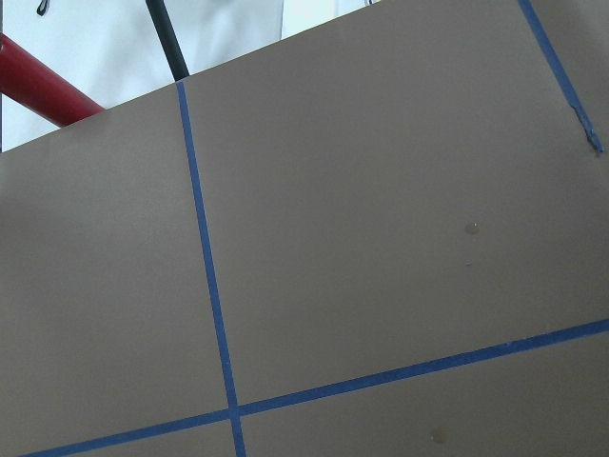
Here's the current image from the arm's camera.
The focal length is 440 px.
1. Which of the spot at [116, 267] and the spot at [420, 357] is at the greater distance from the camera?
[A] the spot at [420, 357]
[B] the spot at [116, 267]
B
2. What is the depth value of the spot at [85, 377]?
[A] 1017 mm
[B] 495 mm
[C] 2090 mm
B
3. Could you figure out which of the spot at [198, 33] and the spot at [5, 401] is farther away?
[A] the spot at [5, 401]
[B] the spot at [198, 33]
B
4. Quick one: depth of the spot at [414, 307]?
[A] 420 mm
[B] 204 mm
A
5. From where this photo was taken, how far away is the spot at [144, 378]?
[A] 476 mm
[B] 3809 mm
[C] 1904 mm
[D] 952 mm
A
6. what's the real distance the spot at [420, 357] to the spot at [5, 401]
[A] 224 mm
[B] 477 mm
B
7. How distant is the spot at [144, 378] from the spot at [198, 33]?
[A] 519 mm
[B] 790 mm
A
